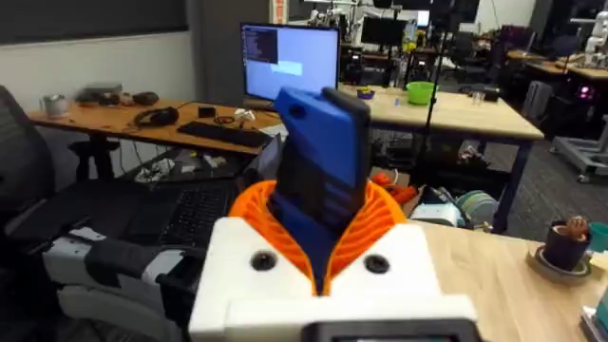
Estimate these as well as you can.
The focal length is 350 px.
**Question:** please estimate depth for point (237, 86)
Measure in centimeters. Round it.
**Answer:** Approximately 310 cm

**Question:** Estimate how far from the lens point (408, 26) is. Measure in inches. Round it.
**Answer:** Approximately 204 in

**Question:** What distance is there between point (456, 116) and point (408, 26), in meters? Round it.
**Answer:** Approximately 3.51 m

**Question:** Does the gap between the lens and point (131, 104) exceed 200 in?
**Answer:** No

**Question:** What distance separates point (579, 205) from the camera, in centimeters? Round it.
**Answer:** Approximately 273 cm

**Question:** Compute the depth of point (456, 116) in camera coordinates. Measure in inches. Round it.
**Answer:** Approximately 86 in

